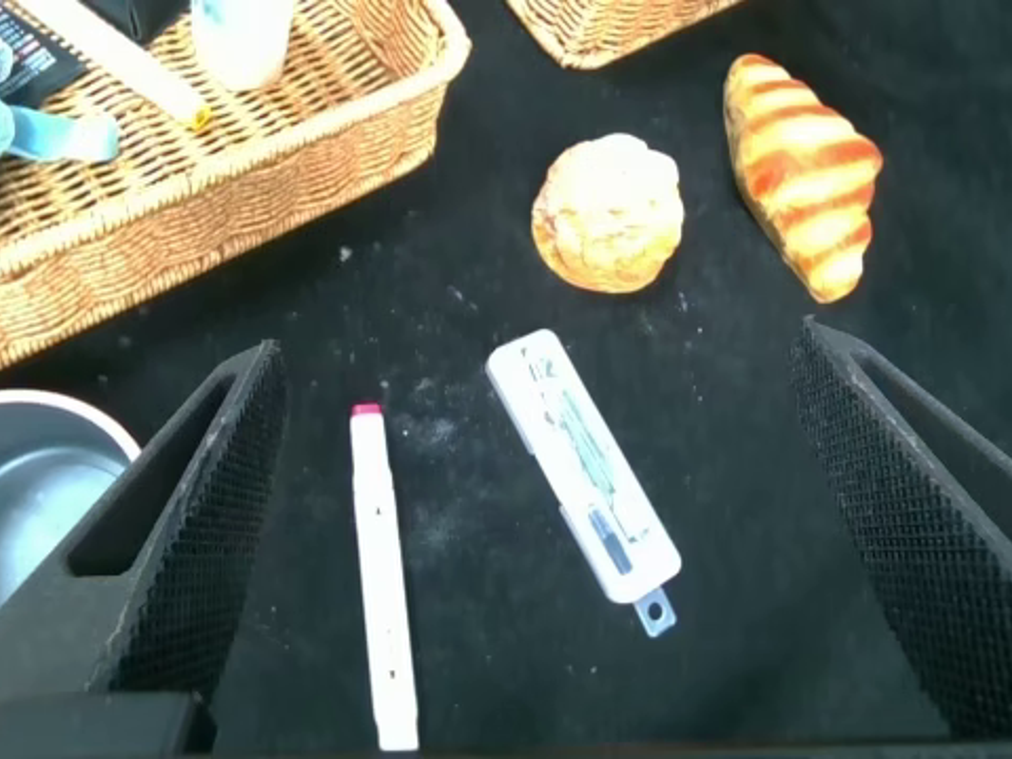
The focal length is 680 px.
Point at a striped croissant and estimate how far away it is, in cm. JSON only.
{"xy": [806, 165], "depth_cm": 36.5}
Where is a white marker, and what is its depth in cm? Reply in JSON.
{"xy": [376, 504], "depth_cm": 27.5}
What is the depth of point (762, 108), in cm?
38.7
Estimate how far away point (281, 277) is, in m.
0.311
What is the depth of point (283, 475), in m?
0.283
